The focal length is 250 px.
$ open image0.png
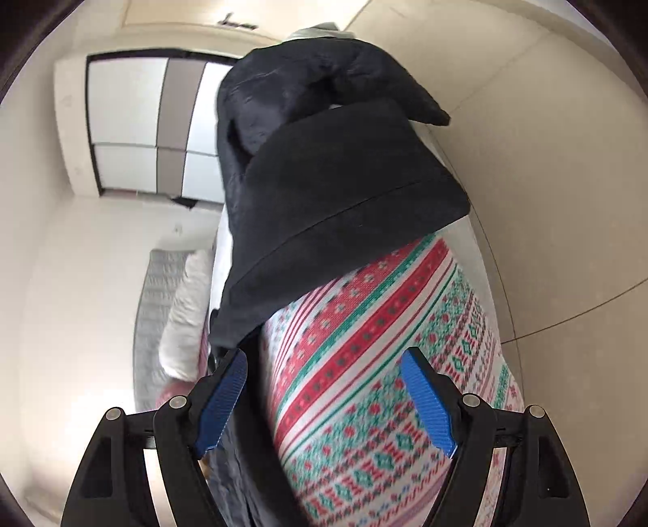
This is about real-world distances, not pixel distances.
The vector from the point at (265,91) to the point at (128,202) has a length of 3.00 metres.
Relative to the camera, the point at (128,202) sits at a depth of 2.09 metres.
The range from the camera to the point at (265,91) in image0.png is 0.23 metres.
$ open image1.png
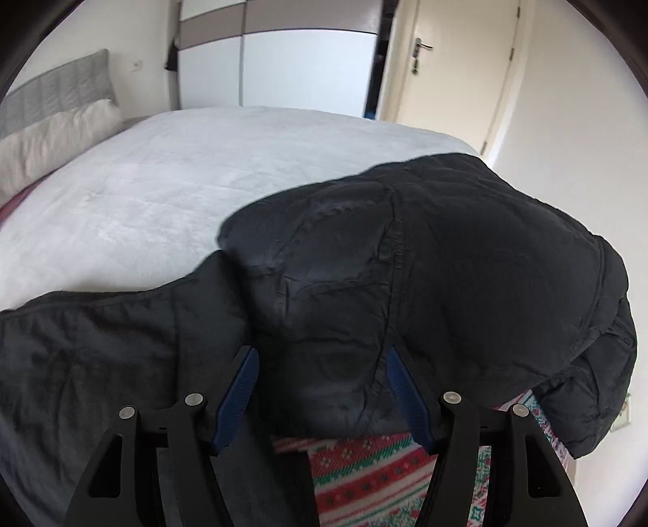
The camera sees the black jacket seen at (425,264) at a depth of 0.16 metres.
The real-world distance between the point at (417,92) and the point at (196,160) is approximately 1.79 metres.
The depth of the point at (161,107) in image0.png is 1.29 metres.
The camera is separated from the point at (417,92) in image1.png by 1.37 metres.
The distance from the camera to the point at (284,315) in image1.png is 0.17 metres.
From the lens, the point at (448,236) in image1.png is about 0.17 metres away.
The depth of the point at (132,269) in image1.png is 0.22 metres.
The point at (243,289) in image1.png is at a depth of 0.19 metres.
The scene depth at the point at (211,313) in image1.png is 0.16 metres.
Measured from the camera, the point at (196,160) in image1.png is 0.40 metres away.
